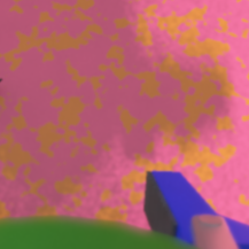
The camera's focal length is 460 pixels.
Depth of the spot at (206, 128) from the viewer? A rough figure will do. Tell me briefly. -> Roughly 17cm from the viewpoint.
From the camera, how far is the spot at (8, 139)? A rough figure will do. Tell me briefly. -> 16cm or so.
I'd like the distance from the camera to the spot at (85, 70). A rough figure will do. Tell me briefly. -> About 18cm.
